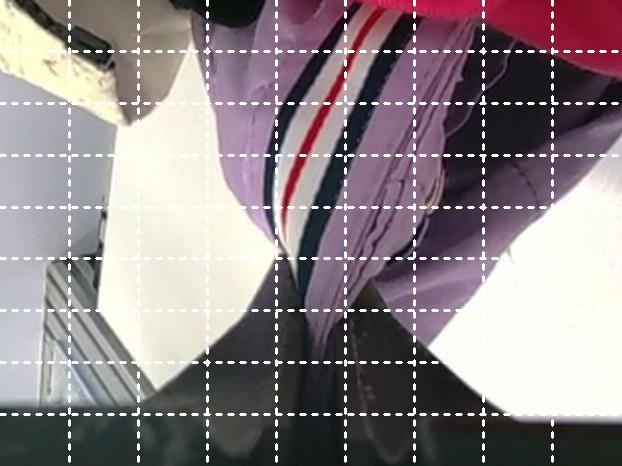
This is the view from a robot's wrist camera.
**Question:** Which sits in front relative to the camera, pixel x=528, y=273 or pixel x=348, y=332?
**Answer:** pixel x=348, y=332

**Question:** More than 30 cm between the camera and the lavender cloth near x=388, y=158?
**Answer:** no

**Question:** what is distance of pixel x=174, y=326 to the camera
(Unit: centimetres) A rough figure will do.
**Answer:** 51

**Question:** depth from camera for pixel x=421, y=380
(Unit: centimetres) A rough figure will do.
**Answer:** 9

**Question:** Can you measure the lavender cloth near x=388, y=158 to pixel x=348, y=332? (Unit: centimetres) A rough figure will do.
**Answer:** 3

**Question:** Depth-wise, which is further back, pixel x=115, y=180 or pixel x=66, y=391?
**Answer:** pixel x=66, y=391

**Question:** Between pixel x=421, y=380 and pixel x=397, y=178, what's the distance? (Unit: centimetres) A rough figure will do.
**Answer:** 4

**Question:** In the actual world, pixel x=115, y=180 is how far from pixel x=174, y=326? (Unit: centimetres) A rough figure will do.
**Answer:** 11

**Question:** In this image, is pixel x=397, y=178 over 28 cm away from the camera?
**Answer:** no

